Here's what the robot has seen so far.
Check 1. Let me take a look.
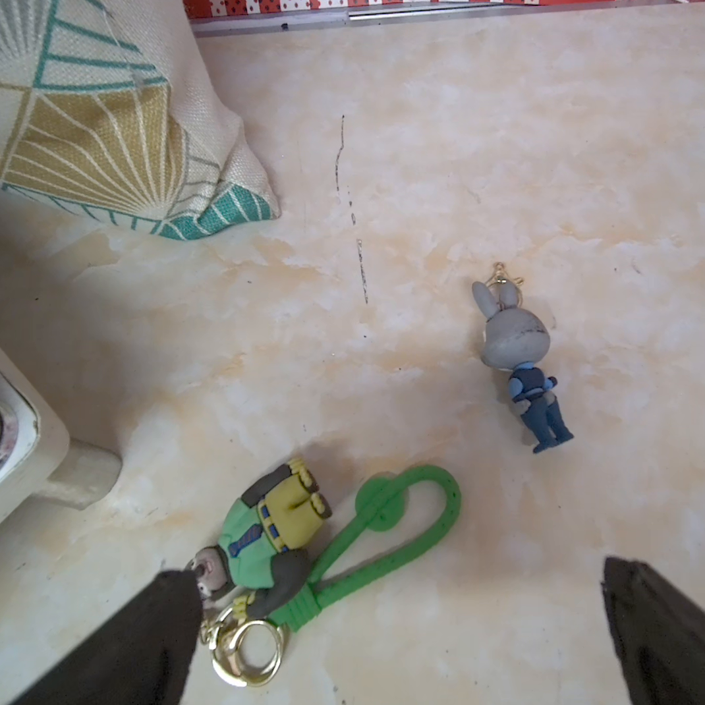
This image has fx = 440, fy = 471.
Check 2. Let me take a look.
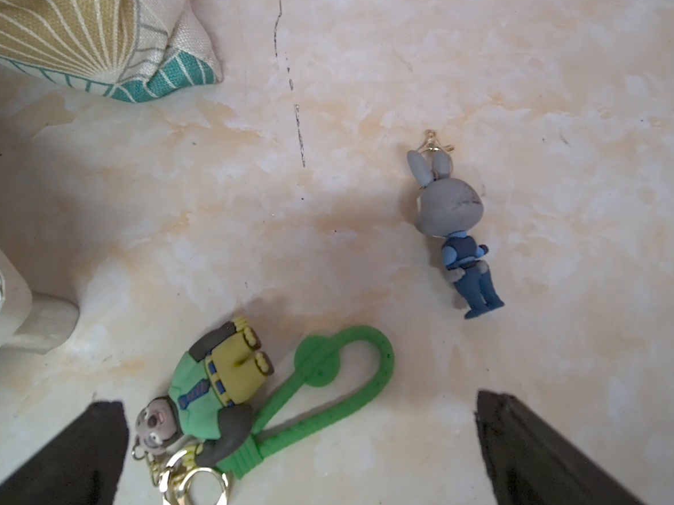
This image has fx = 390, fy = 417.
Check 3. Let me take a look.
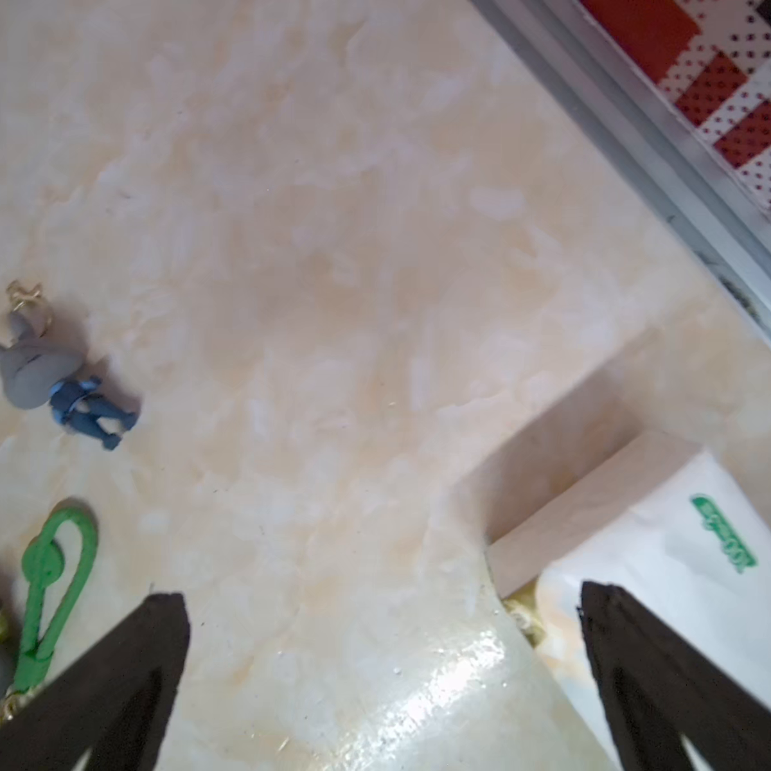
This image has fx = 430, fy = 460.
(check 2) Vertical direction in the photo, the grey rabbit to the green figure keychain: down.
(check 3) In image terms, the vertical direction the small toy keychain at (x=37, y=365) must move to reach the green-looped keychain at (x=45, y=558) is down.
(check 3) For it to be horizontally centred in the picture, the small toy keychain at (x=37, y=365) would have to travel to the right.
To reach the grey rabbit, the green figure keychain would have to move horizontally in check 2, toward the right.
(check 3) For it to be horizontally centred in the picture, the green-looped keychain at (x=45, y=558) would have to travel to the right.
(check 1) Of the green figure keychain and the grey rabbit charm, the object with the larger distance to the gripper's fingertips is the grey rabbit charm.
